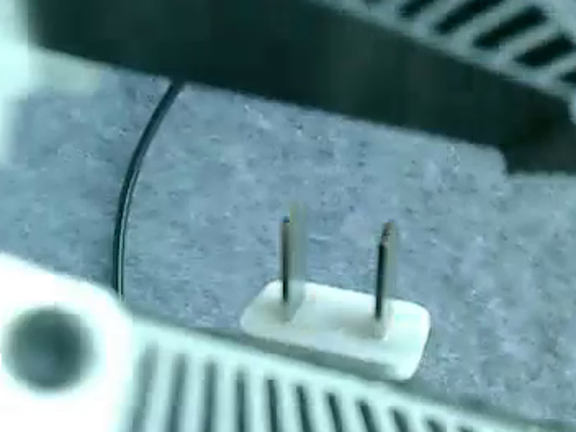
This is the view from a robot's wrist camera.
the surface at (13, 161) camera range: 0.241m.
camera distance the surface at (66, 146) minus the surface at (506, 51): 0.171m.
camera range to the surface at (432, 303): 0.243m.
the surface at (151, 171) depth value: 0.243m.
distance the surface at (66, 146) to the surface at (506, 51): 0.193m.
